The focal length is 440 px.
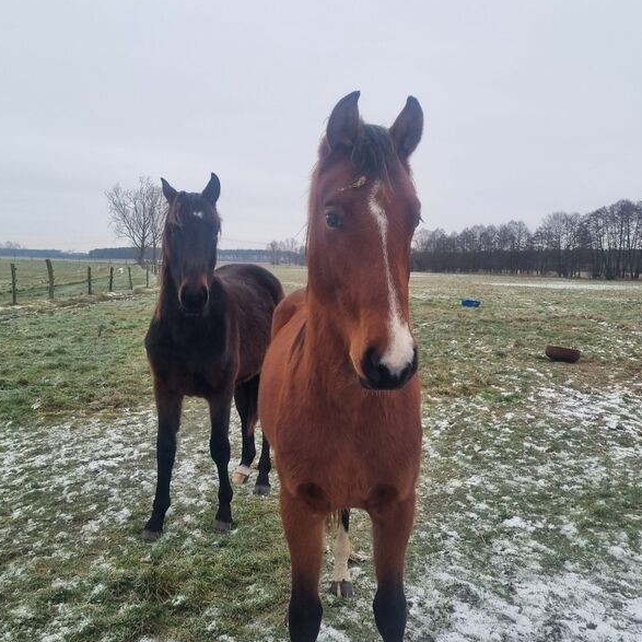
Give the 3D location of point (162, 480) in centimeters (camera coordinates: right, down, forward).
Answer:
(-130, 130, 366)

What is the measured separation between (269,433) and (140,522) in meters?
1.80

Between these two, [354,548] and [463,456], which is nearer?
[354,548]

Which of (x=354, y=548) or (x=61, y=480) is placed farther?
(x=61, y=480)

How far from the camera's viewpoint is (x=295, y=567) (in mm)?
2229

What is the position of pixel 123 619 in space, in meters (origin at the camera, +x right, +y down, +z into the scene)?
(-1.17, 1.76, 2.67)

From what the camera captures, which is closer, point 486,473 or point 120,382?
point 486,473

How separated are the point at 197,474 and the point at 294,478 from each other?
280 centimetres

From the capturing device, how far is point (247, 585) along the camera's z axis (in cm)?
299

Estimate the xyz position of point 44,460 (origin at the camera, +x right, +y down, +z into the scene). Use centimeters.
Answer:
(-289, 146, 464)

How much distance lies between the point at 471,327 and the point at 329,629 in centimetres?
1048

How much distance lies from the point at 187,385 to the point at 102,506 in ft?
4.37

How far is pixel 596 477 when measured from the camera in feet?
14.3

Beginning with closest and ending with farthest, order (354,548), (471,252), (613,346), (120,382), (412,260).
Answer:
(412,260) → (354,548) → (120,382) → (613,346) → (471,252)

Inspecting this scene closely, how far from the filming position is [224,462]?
12.5ft

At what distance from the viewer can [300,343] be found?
2334 millimetres

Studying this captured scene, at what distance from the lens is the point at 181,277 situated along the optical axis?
3.55 meters

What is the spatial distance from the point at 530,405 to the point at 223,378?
15.0ft

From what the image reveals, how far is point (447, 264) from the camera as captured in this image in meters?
52.6

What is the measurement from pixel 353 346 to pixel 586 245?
2602 inches

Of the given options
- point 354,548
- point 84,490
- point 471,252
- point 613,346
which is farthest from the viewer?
point 471,252

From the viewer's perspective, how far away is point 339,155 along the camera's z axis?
1.71 metres

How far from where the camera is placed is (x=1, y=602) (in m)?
2.79
